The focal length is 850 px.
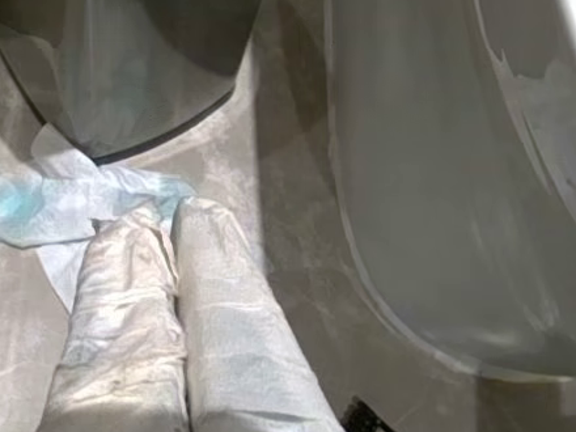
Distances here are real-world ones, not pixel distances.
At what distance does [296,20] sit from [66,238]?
324 millimetres

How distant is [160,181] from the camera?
767 mm

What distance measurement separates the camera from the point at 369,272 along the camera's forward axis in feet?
2.574

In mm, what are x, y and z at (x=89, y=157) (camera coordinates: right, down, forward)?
(-169, -52, 730)

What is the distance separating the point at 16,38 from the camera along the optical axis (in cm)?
65.5

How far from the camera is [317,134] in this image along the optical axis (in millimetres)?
830

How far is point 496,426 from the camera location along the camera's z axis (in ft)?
2.540

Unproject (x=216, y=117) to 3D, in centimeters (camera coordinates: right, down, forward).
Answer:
(-6.6, -9.3, 81.2)

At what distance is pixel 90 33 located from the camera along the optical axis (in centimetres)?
55.1

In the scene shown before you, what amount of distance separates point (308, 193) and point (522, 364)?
231 mm

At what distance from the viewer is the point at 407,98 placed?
65.5 centimetres

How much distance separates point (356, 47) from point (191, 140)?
16.3 centimetres

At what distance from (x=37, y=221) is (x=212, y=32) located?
0.721ft

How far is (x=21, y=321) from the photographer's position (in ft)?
2.238

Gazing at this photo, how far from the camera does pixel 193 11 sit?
0.589 metres

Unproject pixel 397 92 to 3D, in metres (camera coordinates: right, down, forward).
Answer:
(0.079, -0.092, 0.682)

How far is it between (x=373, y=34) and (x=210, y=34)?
154 millimetres
